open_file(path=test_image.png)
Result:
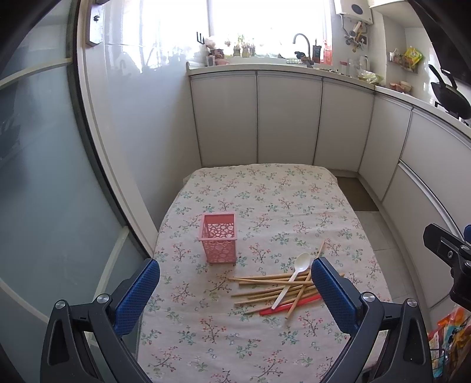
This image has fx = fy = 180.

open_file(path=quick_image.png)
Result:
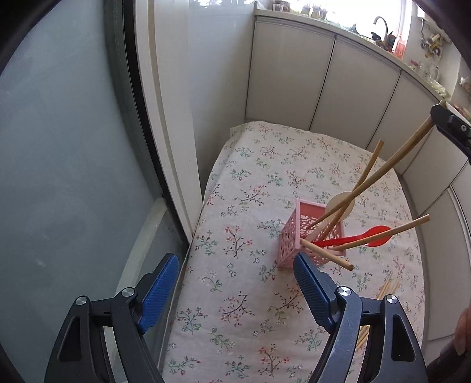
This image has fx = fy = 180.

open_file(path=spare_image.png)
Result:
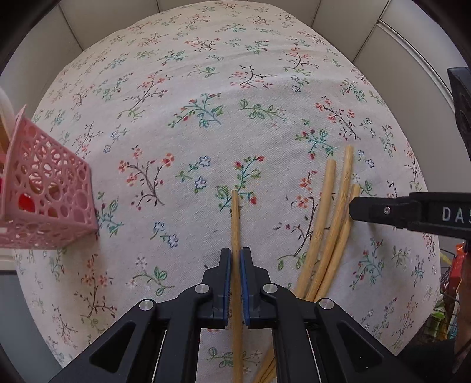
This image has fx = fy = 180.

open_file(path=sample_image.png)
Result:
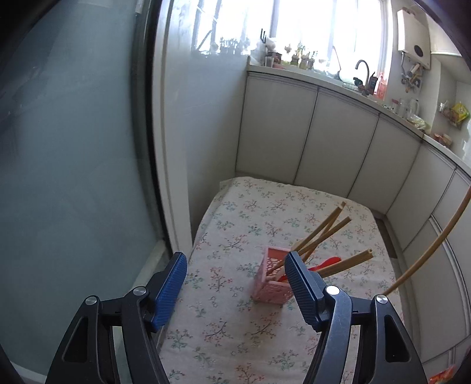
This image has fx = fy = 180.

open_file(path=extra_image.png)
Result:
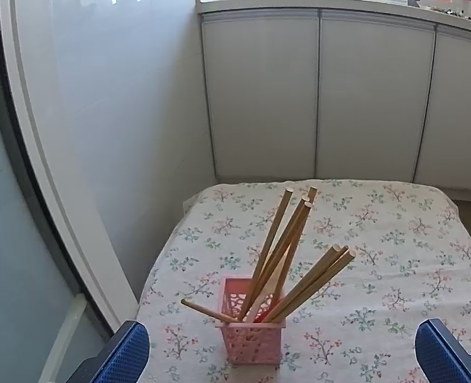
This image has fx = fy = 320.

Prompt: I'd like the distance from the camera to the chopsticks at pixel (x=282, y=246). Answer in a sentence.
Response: The chopsticks at pixel (x=282, y=246) appear at a camera distance of 317 millimetres.

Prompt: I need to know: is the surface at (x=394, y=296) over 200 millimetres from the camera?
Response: Yep

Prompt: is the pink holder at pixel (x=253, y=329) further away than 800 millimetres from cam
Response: Nope

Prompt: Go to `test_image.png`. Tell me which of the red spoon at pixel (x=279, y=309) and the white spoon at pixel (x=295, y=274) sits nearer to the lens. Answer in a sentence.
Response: Depth-wise, of the red spoon at pixel (x=279, y=309) and the white spoon at pixel (x=295, y=274), the nearer is the red spoon.

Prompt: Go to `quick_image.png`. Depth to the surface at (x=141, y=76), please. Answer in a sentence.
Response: The distance from the camera to the surface at (x=141, y=76) is 88 millimetres.

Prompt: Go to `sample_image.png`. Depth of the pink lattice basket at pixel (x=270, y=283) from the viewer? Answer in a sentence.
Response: The z-distance from the camera to the pink lattice basket at pixel (x=270, y=283) is 269 millimetres.

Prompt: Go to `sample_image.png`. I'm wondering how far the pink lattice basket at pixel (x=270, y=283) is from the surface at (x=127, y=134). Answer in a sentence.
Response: The surface at (x=127, y=134) and the pink lattice basket at pixel (x=270, y=283) sit about 283 millimetres from each other.

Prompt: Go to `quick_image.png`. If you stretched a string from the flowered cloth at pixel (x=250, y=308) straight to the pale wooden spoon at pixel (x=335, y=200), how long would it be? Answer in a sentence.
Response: The 3D distance between the flowered cloth at pixel (x=250, y=308) and the pale wooden spoon at pixel (x=335, y=200) comes to 206 millimetres.

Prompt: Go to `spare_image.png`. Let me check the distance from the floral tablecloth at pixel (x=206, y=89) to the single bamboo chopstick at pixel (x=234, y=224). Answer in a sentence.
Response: The actual distance between the floral tablecloth at pixel (x=206, y=89) and the single bamboo chopstick at pixel (x=234, y=224) is close to 139 millimetres.

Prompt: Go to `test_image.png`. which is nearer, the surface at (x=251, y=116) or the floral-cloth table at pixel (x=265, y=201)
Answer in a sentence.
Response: Of the floral-cloth table at pixel (x=265, y=201) and the surface at (x=251, y=116), the one nearer the lens is the floral-cloth table at pixel (x=265, y=201).

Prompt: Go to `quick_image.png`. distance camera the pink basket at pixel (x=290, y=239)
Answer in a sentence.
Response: The camera sees the pink basket at pixel (x=290, y=239) at a depth of 246 millimetres.

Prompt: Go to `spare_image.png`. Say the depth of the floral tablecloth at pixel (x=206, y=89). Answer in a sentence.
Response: The z-distance from the camera to the floral tablecloth at pixel (x=206, y=89) is 156 millimetres.

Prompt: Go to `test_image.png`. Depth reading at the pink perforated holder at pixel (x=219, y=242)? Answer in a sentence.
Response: The range from the camera to the pink perforated holder at pixel (x=219, y=242) is 365 millimetres.

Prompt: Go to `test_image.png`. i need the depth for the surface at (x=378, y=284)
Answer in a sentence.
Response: The picture puts the surface at (x=378, y=284) at a depth of 325 millimetres.

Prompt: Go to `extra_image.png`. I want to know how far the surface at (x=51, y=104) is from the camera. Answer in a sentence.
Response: The range from the camera to the surface at (x=51, y=104) is 282 millimetres.

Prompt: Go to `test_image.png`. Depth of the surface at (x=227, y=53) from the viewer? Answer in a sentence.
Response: The distance from the camera to the surface at (x=227, y=53) comes out to 1157 millimetres.

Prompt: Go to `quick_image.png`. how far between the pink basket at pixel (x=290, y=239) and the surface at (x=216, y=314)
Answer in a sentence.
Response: As the crow flies, the pink basket at pixel (x=290, y=239) to the surface at (x=216, y=314) is 159 millimetres.

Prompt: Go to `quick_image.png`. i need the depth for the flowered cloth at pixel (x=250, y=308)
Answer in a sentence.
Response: The distance between the lens and the flowered cloth at pixel (x=250, y=308) is 249 millimetres.

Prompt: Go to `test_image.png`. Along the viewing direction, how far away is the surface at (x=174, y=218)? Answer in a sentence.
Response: The distance from the camera to the surface at (x=174, y=218) is 524 millimetres.

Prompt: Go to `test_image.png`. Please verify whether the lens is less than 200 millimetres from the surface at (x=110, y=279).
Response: Nope

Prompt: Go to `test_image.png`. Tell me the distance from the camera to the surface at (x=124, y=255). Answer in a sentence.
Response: Measured from the camera, the surface at (x=124, y=255) is 324 millimetres away.

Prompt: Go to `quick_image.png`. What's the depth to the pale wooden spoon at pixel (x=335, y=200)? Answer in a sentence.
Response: Measured from the camera, the pale wooden spoon at pixel (x=335, y=200) is 228 millimetres away.

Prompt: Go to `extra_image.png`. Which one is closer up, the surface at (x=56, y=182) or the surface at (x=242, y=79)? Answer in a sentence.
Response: Of the surface at (x=56, y=182) and the surface at (x=242, y=79), the lower depth value goes to the surface at (x=56, y=182).

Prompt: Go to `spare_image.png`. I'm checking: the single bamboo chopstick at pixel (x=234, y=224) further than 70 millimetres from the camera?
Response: Yep

